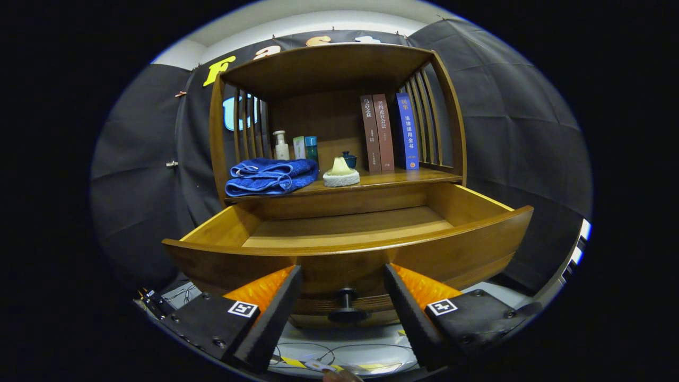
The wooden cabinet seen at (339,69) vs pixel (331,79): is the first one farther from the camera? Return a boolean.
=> false
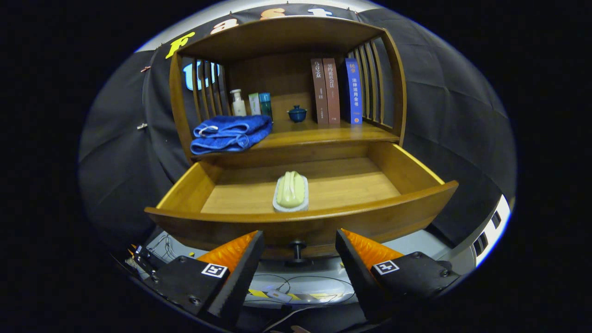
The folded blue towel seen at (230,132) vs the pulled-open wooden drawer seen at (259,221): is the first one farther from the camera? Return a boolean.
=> true
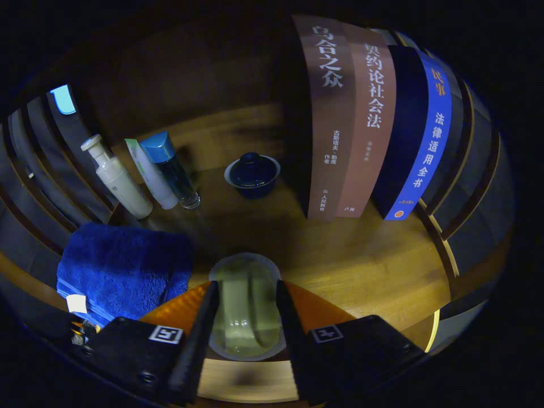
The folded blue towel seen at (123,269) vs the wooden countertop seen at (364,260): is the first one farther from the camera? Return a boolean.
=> false
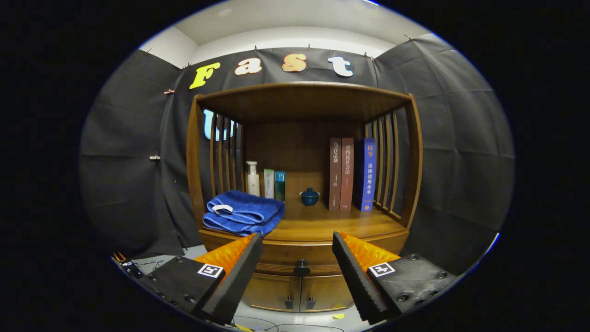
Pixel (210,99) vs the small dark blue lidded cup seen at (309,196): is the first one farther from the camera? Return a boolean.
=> false
